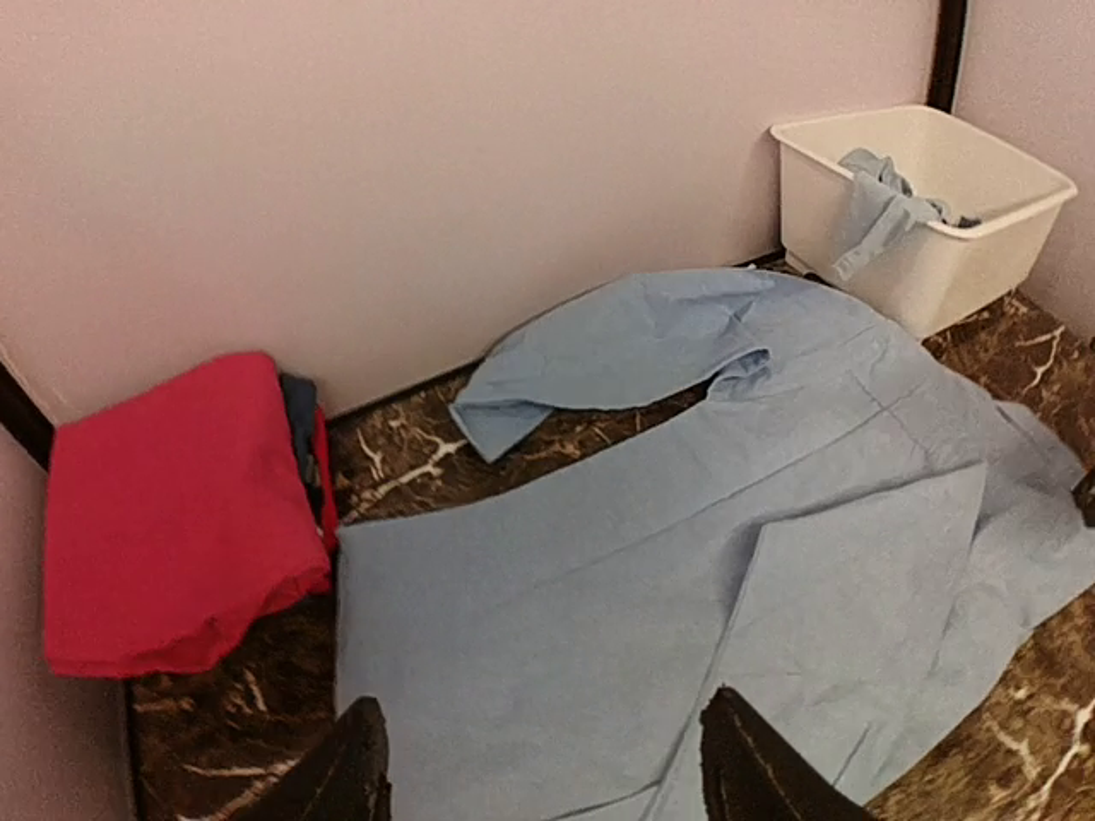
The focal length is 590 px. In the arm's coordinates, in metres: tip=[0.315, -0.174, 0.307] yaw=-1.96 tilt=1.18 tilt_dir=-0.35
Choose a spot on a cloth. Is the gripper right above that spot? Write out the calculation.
Cloth: pixel (839, 543)
Going straight down, the gripper lands: below the image
Gap right in the image ≈ 0.206 m
Gap up in the image ≈ 0.183 m
Image right, in the arm's axes = (cos(yaw), sin(yaw)) = (cos(-1.96), sin(-1.96)) = (-0.379, -0.925)
Image up, in the arm's axes = (-sin(yaw), cos(yaw)) = (0.925, -0.379)
Move = gap right × image right + gap up × image up = 0.206 × (-0.379, -0.925) + 0.183 × (0.925, -0.379) = (0.091, -0.260) m
New position = tip + move = (0.315, -0.174) + (0.091, -0.260) = (0.406, -0.434) m
Length of the move = √(0.091² + (-0.260)²) = 0.275 m
Lined up (within 0.02 m)? 0.275 ≥ 0.02, so no
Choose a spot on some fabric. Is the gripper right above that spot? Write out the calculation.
Fabric: pixel (180, 531)
Going straight down, the gripper lands: below the image
Gap right in the image ≈ -0.287 m
Gap up in the image ≈ 0.172 m
Image right, in the arm's axes = (cos(yaw), sin(yaw)) = (cos(-1.96), sin(-1.96)) = (-0.379, -0.925)
Image up, in the arm's axes = (-sin(yaw), cos(yaw)) = (0.925, -0.379)
Move = gap right × image right + gap up × image up = -0.287 × (-0.379, -0.925) + 0.172 × (0.925, -0.379) = (0.268, 0.200) m
New position = tip + move = (0.315, -0.174) + (0.268, 0.200) = (0.583, 0.026) m
Length of the move = √(0.268² + 0.200²) = 0.334 m
Lined up (within 0.02 m)? 0.334 ≥ 0.02, so no
